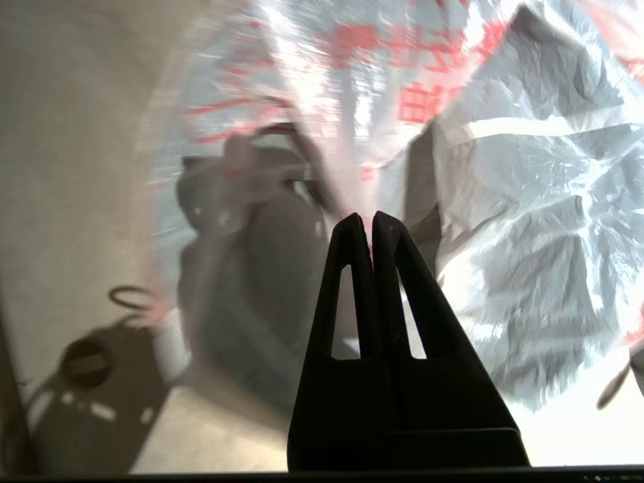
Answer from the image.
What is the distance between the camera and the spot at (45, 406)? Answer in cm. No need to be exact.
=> Roughly 54 centimetres.
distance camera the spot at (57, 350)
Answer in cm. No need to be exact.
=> Roughly 53 centimetres.
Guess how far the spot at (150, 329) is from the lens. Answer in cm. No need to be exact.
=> Roughly 52 centimetres.
